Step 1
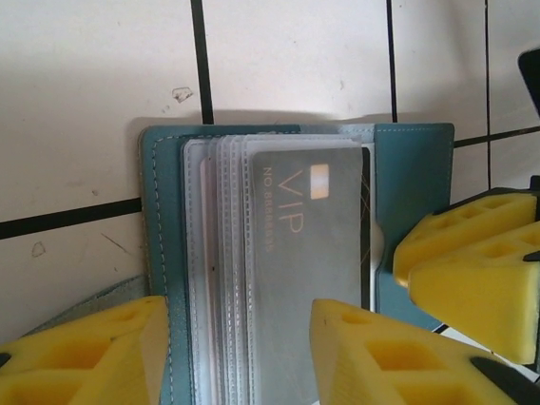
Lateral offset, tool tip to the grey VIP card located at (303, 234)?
right 2.0 cm
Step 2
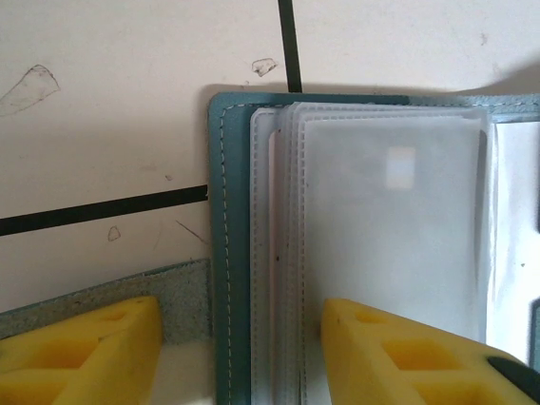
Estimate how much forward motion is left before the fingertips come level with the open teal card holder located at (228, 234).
0.9 cm
